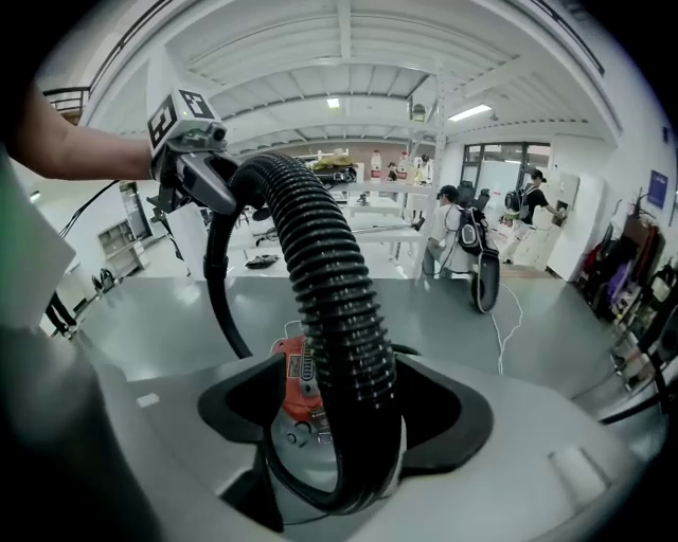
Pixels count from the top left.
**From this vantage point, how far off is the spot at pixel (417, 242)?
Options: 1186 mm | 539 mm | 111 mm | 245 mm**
1186 mm

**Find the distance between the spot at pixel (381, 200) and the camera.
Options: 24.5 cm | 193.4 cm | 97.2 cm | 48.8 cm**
193.4 cm

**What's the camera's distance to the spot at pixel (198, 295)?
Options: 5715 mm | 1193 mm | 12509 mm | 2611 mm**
1193 mm

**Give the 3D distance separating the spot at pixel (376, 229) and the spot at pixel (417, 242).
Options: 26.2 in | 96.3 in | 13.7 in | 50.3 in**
13.7 in

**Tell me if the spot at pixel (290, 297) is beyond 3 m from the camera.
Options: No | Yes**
No

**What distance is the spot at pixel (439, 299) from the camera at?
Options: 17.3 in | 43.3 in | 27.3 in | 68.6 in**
43.3 in

